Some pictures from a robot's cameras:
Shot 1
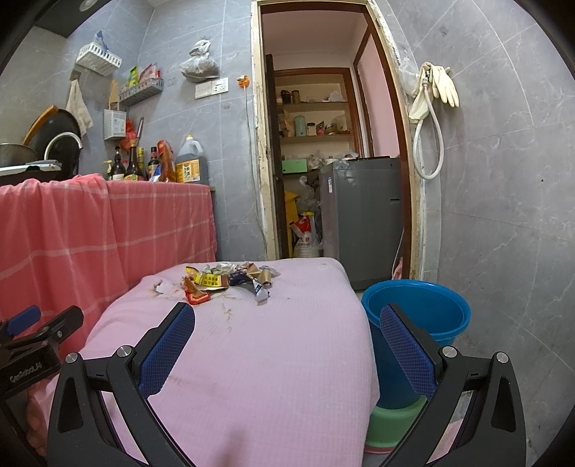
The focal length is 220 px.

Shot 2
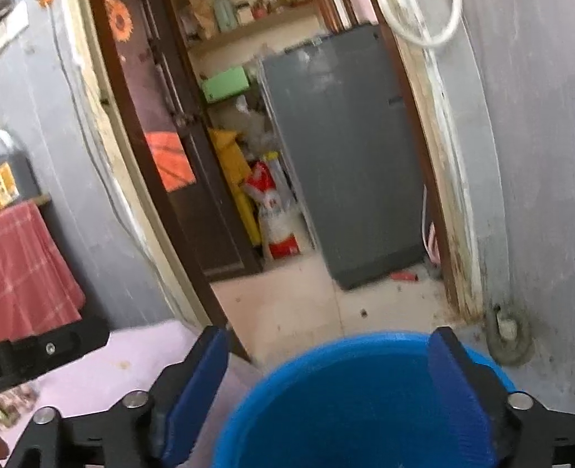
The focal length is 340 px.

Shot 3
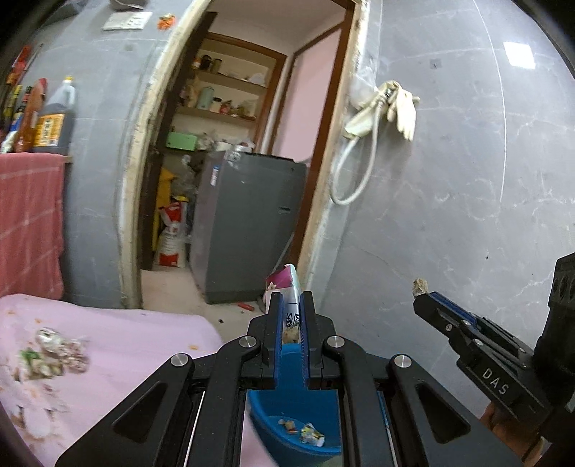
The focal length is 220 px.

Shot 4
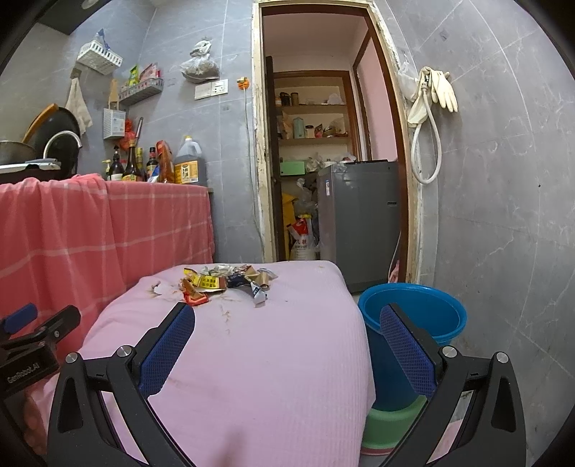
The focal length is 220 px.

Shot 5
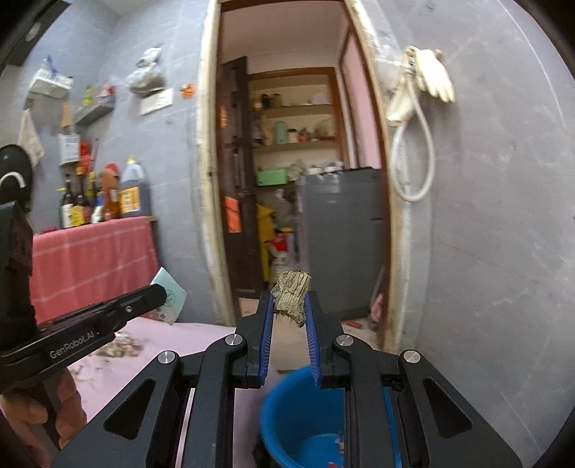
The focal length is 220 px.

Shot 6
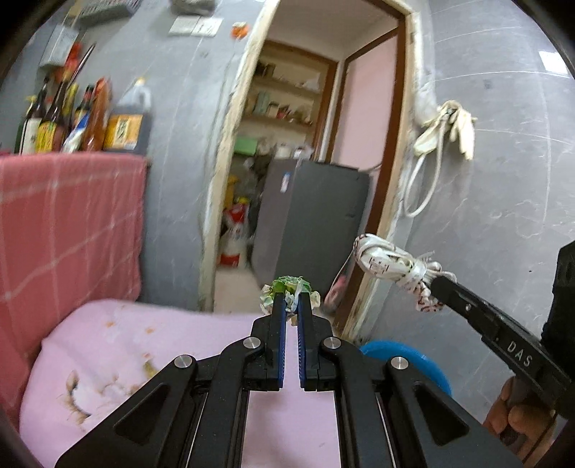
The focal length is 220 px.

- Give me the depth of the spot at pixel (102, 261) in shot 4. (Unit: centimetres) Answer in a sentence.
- The depth is 31.6 centimetres.
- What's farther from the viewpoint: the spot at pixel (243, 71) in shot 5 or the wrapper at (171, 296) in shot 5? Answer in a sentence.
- The spot at pixel (243, 71) in shot 5 is deeper.
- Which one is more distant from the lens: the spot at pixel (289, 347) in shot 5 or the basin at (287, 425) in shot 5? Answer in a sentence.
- It's the spot at pixel (289, 347) in shot 5.
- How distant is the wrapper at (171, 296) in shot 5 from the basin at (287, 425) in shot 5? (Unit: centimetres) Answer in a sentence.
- My estimate is 35.8 centimetres.
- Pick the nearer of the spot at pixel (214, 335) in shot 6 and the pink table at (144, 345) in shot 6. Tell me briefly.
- Should be the pink table at (144, 345) in shot 6.
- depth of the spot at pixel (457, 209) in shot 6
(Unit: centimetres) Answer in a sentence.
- It's roughly 66.5 centimetres from the lens.
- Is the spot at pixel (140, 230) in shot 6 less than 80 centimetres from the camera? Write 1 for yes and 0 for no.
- 1
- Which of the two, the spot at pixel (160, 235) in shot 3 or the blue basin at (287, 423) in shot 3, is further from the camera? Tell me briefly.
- Probably the spot at pixel (160, 235) in shot 3.
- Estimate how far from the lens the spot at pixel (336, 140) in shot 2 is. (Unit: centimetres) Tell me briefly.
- Close to 103.6 centimetres.
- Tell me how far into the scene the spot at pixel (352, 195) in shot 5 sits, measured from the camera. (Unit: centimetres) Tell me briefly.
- Roughly 108.7 centimetres from the viewpoint.
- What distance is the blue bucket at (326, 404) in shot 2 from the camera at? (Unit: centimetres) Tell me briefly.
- Approximately 35.4 centimetres.
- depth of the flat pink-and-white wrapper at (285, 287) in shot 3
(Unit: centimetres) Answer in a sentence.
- That's 12.5 centimetres.
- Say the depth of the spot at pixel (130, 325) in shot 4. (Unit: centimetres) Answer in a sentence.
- The depth is 25.6 centimetres.
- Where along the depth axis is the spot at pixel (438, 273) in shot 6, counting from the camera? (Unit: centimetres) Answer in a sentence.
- That's 14.9 centimetres.
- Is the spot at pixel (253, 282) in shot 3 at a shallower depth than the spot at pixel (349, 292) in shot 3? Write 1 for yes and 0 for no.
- 0
